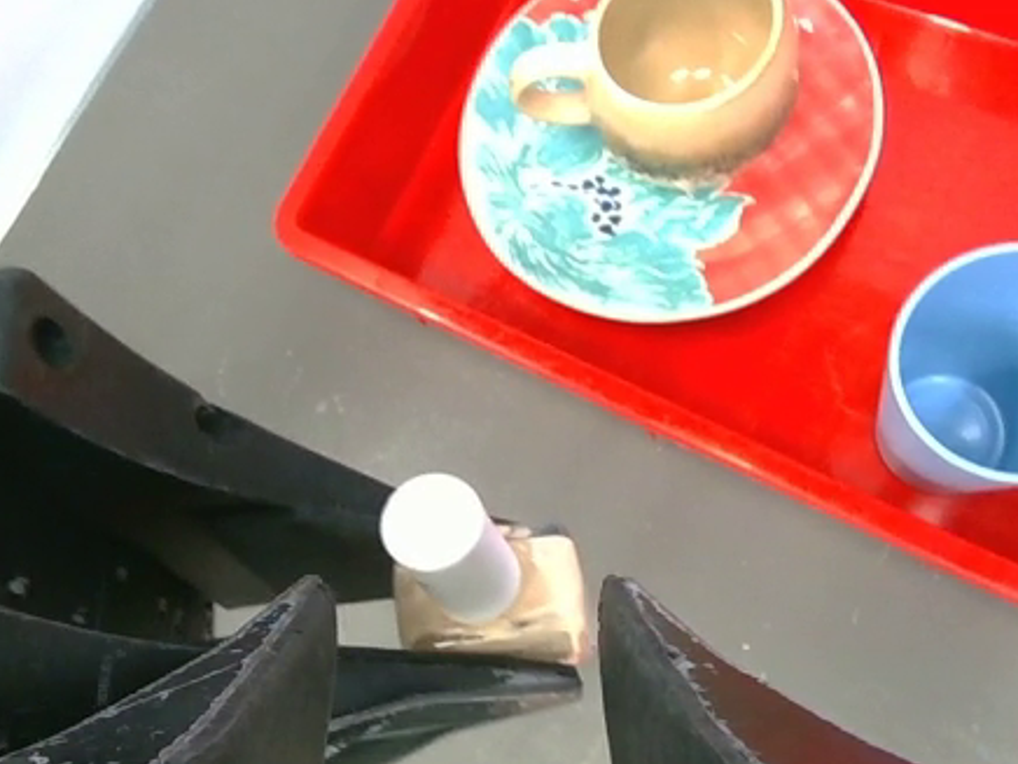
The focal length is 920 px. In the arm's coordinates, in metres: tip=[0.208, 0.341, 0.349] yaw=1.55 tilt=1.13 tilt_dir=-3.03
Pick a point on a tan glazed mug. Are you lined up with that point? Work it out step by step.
Tan glazed mug: pixel (685, 64)
Spot straight below the gripper: (467, 594)
Gap right in the picture ≈ 0.038 m
Gap up in the picture ≈ 0.299 m
Picture right, in the arm's axes = (cos(yaw), sin(yaw)) = (cos(1.55), sin(1.55)) = (0.021, 1.000)
Picture up, in the arm's axes = (-sin(yaw), cos(yaw)) = (-1.000, 0.021)
Move = gap right × picture right + gap up × picture up = 0.038 × (0.021, 1.000) + 0.299 × (-1.000, 0.021) = (-0.298, 0.044) m
Goal = tip + move = (0.208, 0.341) + (-0.298, 0.044) = (-0.090, 0.385) m
Distance to move = √((-0.298)² + 0.044²) = 0.301 m
Lined up (within 0.02 m)? 0.301 ≥ 0.02, so no
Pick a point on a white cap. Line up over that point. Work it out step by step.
White cap: pixel (440, 533)
Spot straight below the gripper: (467, 594)
Gap right in the picture ≈ 0.000 m
Gap up in the picture ≈ 0.008 m
Picture right, in the arm's axes = (cos(yaw), sin(yaw)) = (cos(1.55), sin(1.55)) = (0.021, 1.000)
Picture up, in the arm's axes = (-sin(yaw), cos(yaw)) = (-1.000, 0.021)
Move = gap right × picture right + gap up × picture up = 0.000 × (0.021, 1.000) + 0.008 × (-1.000, 0.021) = (-0.008, 0.000) m
Goal = tip + move = (0.208, 0.341) + (-0.008, 0.000) = (0.200, 0.341) m
Distance to move = √((-0.008)² + 0.000²) = 0.008 m
Lined up before the move (within 0.02 m)? 0.008 < 0.02, so yes
